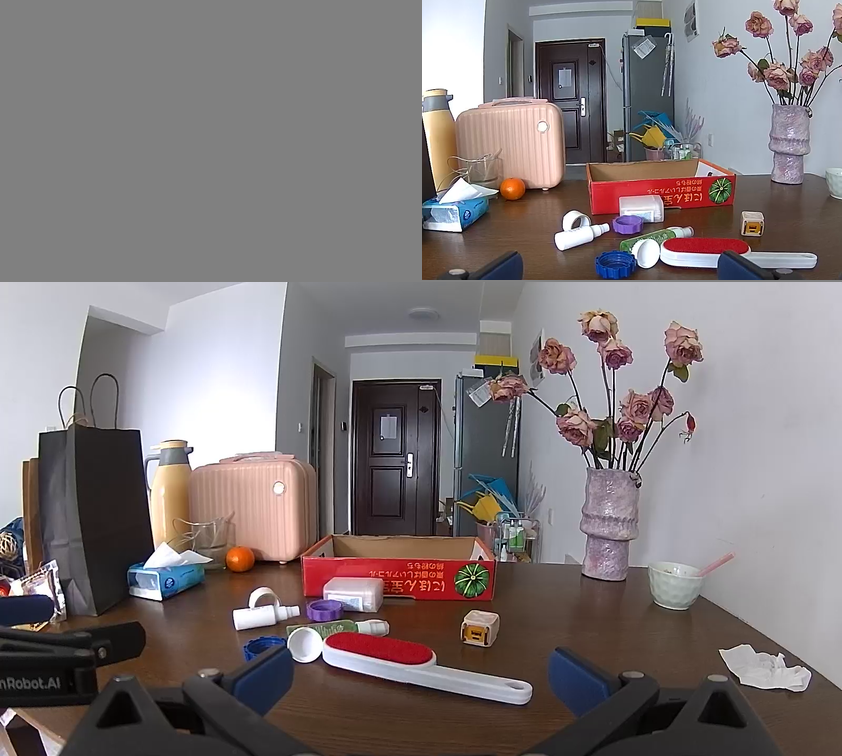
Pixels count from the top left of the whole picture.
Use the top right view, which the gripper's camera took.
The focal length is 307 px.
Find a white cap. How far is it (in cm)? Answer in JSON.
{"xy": [648, 254], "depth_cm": 41.8}
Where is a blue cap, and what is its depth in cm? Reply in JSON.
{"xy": [615, 264], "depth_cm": 40.6}
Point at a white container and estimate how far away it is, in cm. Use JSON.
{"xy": [641, 209], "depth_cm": 57.0}
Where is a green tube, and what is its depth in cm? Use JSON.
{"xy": [655, 236], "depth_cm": 45.2}
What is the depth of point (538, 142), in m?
0.78
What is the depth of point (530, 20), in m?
4.39
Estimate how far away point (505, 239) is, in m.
0.51
